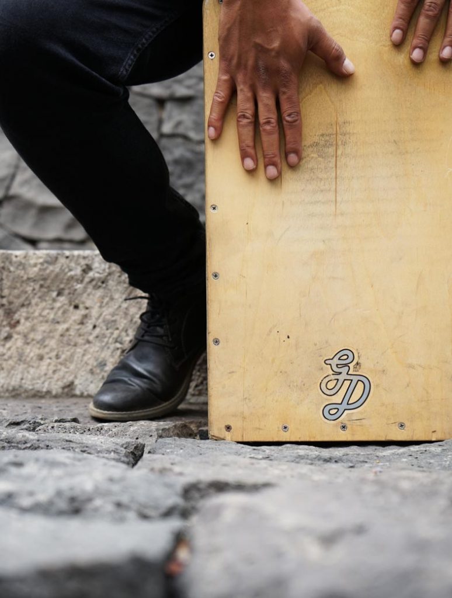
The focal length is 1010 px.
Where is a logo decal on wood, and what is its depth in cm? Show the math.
Pixel: (340, 382)
Edges: (341, 417), (346, 348)
Span in the image = sqrt((346 - 341)^2 + (417 - 348)^2) = 69 px
Physical span: about 7.1 cm
Distance = focal length * physical span / span in the image = 1010 * 7.1 / 69 = 103.9 cm
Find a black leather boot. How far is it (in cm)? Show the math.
Pixel: (156, 362)
Edges: (115, 420), (204, 291)
Span in the image = sqrt((204 - 115)^2 + (420 - 291)^2) = 157 px
Physical span: about 18.7 cm
Distance = focal length * physical span / span in the image = 1010 * 18.7 / 157 = 120.3 cm
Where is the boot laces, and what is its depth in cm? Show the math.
Pixel: (155, 322)
Edges: (146, 295), (162, 346)
Span in the image = sqrt((162 - 146)^2 + (346 - 295)^2) = 53 px
Physical span: about 6.4 cm
Distance = focal length * physical span / span in the image = 1010 * 6.4 / 53 = 122.0 cm
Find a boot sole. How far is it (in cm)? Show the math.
Pixel: (150, 411)
Edges: (96, 418), (190, 384)
Span in the image = sqrt((190 - 96)^2 + (418 - 384)^2) = 100 px
Physical span: about 11.6 cm
Distance = focal length * physical span / span in the image = 1010 * 11.6 / 100 = 117.2 cm
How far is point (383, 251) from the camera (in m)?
1.049
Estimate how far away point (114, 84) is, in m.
1.099
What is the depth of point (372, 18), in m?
1.053
